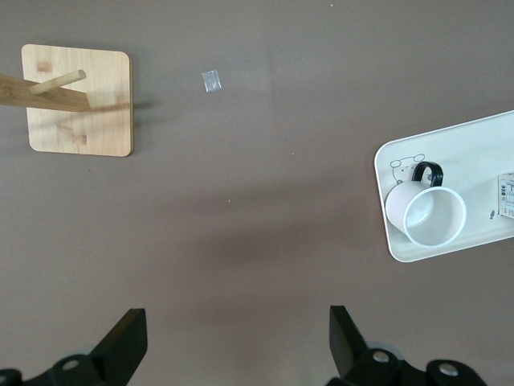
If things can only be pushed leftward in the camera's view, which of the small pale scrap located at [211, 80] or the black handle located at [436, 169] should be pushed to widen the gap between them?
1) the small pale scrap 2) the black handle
1

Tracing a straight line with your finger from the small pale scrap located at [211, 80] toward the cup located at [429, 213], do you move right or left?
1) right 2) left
1

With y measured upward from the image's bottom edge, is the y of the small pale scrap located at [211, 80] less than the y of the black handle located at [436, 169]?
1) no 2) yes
1

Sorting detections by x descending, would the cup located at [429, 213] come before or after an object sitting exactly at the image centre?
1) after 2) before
2

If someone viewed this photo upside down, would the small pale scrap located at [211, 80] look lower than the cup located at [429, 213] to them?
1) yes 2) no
1

